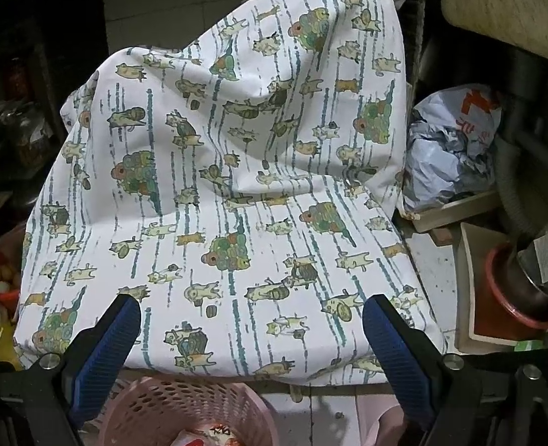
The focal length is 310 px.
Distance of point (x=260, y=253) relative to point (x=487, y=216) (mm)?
Roughly 640mm
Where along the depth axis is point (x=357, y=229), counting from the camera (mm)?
Roughly 463mm
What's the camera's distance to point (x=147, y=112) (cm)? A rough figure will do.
Roughly 37cm
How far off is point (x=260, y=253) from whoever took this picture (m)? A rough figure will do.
Roughly 0.42m
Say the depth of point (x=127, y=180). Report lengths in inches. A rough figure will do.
Roughly 17in
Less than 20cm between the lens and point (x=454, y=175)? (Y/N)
N
